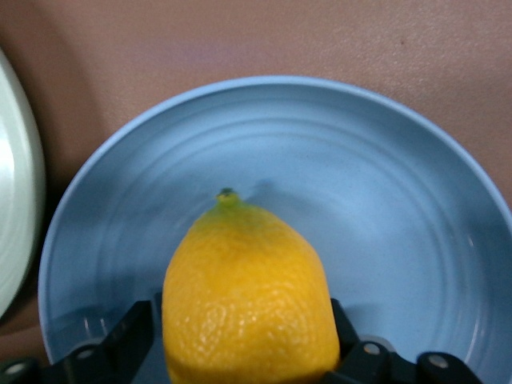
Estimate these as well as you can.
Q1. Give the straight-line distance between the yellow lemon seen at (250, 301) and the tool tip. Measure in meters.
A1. 0.084 m

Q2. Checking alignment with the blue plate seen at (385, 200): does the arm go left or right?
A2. right

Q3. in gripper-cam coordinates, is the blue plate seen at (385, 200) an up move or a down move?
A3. up

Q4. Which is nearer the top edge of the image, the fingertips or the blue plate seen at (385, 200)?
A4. the blue plate seen at (385, 200)

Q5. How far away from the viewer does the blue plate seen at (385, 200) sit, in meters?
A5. 0.125 m

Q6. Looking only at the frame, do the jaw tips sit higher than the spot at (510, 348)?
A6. yes

